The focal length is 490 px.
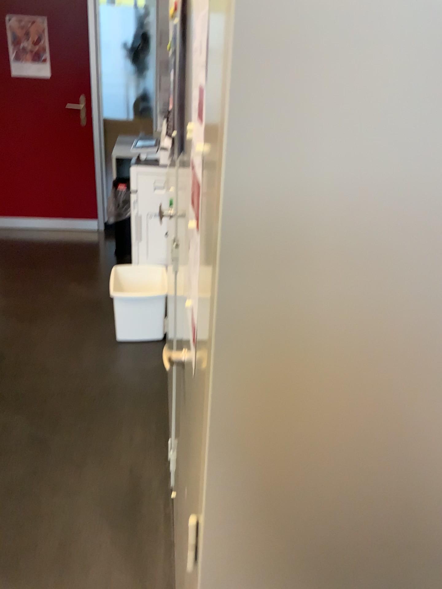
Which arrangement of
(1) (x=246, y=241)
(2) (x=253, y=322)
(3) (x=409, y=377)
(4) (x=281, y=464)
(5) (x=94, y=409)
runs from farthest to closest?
(5) (x=94, y=409) → (4) (x=281, y=464) → (3) (x=409, y=377) → (2) (x=253, y=322) → (1) (x=246, y=241)

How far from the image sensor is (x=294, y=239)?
407 millimetres

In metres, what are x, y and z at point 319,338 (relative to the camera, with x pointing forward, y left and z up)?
(0.45, -0.09, -0.05)

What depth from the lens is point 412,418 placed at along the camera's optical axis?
1.64 ft

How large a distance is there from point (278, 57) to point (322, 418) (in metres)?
0.33

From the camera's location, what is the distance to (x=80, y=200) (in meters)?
4.39

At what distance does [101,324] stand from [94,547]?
1.47 metres

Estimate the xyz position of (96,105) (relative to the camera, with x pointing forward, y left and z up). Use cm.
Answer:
(409, 103, 152)

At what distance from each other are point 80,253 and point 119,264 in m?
0.45

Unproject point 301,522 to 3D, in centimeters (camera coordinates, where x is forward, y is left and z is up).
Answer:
(57, -10, -27)

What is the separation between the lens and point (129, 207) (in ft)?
12.6

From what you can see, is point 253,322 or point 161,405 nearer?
point 253,322

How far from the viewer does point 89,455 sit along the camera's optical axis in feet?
6.43

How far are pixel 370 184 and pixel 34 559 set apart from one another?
166 centimetres

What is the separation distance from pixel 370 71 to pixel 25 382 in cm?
235

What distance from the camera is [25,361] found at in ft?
8.25

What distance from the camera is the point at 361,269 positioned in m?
0.42

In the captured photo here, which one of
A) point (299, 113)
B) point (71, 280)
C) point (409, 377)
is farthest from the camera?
point (71, 280)

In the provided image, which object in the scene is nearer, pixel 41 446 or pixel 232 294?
pixel 232 294

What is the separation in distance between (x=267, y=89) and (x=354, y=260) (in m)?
0.16

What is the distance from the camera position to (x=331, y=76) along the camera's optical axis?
0.35m

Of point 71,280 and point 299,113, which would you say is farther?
point 71,280

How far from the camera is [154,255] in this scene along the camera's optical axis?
3.11 metres
